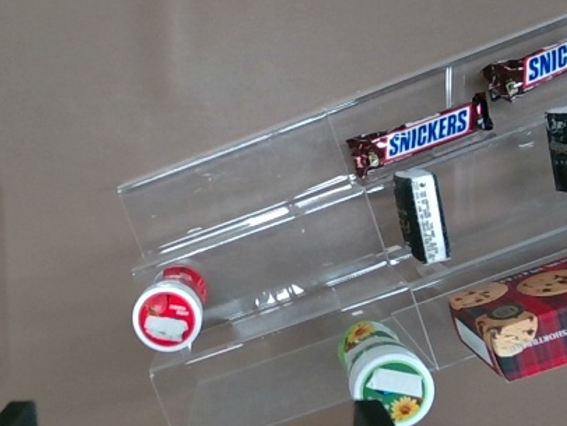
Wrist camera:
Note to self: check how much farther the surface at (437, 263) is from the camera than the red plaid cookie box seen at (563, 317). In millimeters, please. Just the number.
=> 91
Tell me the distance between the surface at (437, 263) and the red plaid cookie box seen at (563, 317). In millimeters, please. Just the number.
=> 110
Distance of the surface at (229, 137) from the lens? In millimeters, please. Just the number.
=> 568
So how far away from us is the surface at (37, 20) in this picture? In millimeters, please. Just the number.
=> 549
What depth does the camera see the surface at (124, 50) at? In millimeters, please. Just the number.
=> 556
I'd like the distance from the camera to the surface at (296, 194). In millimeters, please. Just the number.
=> 579
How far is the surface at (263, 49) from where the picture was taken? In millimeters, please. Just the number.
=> 562
